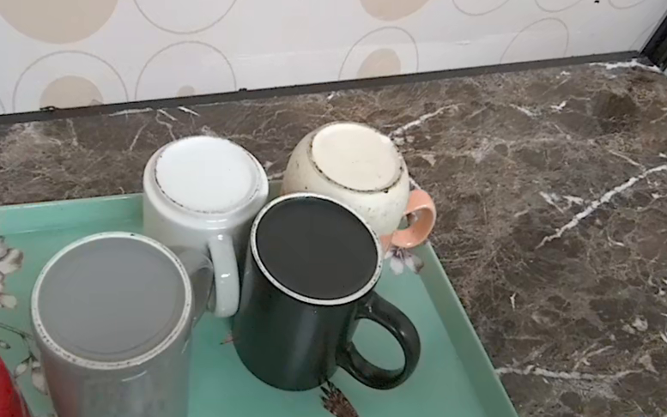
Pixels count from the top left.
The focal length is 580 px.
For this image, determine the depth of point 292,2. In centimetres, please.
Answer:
Point 292,2 sits about 57.5 cm away.
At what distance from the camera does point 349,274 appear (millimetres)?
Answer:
Maybe 331 mm.
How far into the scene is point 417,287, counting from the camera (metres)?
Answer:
About 0.465 m from the camera.
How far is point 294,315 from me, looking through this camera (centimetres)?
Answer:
The camera is 32.0 cm from point 294,315.
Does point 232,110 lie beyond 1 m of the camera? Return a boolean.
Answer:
False
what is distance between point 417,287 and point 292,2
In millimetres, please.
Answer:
About 290 mm, straight-line.
